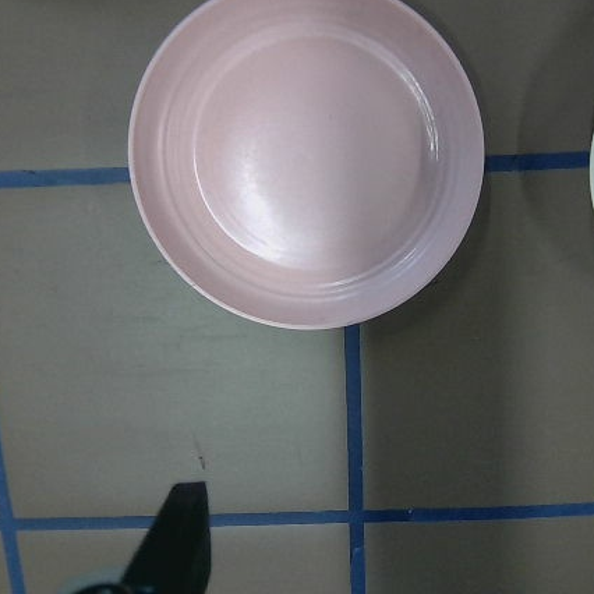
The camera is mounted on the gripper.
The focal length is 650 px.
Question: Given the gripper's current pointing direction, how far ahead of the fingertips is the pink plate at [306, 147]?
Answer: approximately 24.0 centimeters

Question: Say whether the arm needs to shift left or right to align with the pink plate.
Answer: left

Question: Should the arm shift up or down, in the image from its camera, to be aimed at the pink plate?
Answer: up

